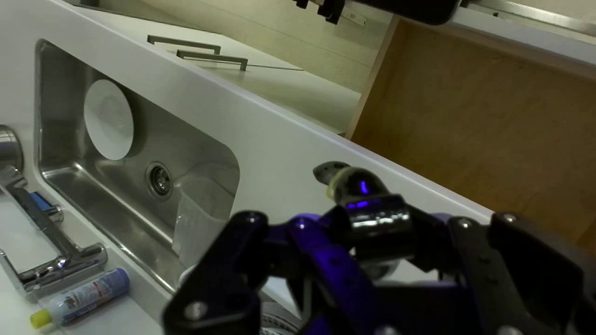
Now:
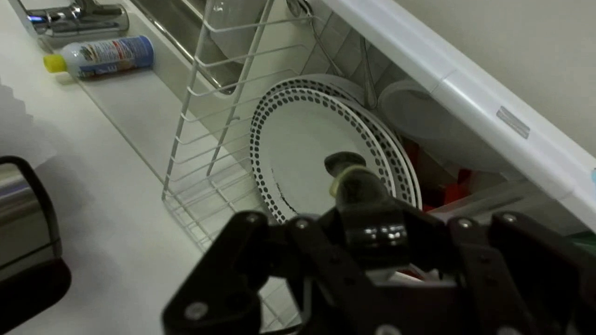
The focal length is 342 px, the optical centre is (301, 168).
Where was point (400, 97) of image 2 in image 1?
hidden
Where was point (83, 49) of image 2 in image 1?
[67, 299]
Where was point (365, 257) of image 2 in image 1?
on the gripper
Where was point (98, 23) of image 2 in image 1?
[80, 265]
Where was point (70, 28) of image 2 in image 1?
[56, 277]
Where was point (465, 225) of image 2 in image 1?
on the gripper
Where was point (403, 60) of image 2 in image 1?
hidden
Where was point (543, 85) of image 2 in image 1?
hidden
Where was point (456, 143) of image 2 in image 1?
out of view
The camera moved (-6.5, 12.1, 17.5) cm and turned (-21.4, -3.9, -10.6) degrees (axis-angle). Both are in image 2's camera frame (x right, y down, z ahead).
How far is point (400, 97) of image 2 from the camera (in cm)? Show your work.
Match in image 1: hidden, so can't triangulate
Estimated depth ≈ 40.1 cm
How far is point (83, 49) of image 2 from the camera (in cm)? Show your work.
Match in image 1: (67, 299)
Lens distortion: small
Without the rotation = (67, 299) rotated by (21.4, 3.9, 10.6) degrees = (102, 125)
Disparity in y = 125 - 49 = 76 px
Pixels from centre = 125 - 168 = -43 px
Depth = (focal length × move down - pixels from centre × move ahead) / disparity = (342 × 12.1 - (-43) × 17.5) / 76 = (4138.2 - (-752.5)) / 76 = 4890.7 / 76 = 64.4 cm
